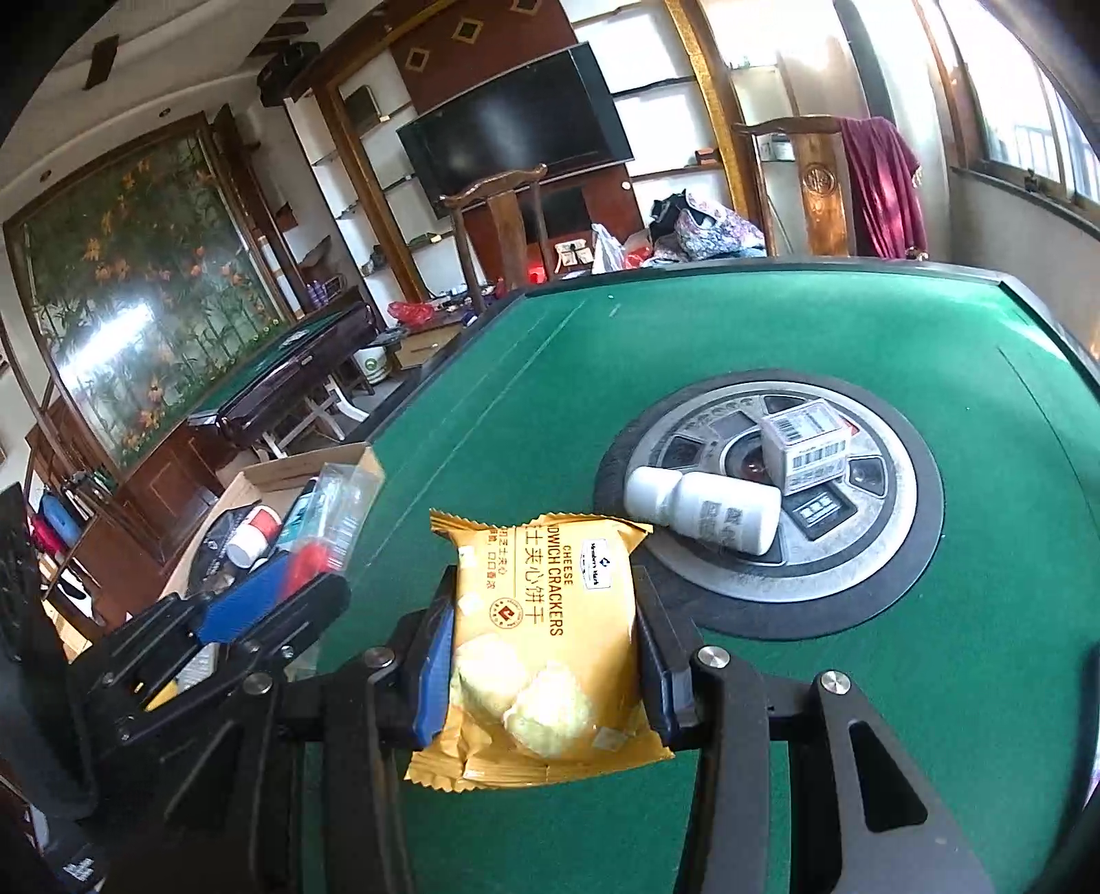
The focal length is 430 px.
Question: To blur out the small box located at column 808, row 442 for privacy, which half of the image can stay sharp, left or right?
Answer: left

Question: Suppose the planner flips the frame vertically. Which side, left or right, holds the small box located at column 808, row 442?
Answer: right

